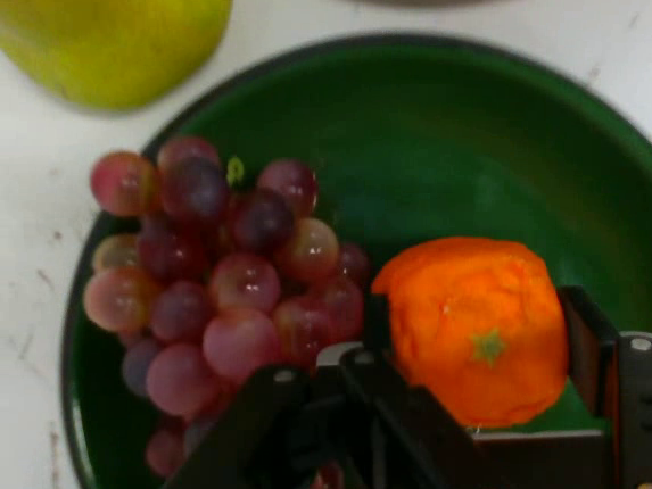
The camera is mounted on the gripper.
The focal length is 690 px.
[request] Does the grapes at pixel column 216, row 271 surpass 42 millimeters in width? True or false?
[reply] False.
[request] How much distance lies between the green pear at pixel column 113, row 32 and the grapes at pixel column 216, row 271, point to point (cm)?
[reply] 8.0 centimeters.
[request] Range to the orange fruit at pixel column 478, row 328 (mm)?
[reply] 176 millimeters.
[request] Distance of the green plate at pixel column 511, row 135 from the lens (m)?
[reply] 0.234 meters.
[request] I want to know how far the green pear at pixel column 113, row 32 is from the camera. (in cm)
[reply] 21.1 centimeters.
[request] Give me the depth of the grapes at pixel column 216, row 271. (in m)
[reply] 0.200 meters.
